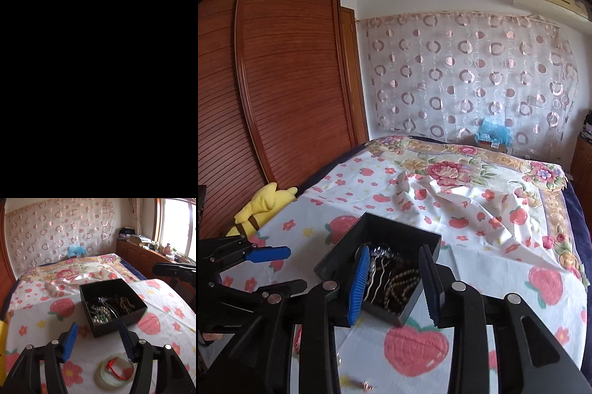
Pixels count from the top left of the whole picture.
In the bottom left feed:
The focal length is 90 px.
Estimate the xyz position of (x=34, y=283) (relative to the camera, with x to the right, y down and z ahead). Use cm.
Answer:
(-64.9, -13.2, 77.8)

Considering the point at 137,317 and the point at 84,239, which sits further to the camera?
the point at 84,239

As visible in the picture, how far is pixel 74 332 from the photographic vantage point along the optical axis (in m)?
0.10

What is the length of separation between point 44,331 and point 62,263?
3.742 feet

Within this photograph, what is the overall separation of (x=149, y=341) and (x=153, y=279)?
325mm

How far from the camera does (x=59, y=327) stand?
0.20 meters

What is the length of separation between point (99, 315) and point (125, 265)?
3.547 ft

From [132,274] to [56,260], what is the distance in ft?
5.02

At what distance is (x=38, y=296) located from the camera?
0.65m

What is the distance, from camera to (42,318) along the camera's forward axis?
217 mm

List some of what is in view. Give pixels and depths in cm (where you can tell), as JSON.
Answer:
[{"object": "pale bangle", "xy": [116, 371]}, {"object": "strawberry sheet", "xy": [53, 327], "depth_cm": 19.9}, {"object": "box", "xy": [140, 310], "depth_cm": 17.5}]

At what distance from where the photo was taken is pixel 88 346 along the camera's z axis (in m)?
0.17

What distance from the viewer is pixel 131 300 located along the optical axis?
0.765 feet

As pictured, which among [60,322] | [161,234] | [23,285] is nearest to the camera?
[60,322]

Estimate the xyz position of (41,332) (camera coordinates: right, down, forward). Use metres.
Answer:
(-0.141, 0.088, 0.185)

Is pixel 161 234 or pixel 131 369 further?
pixel 161 234

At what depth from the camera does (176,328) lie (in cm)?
19.1

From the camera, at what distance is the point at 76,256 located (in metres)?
1.64
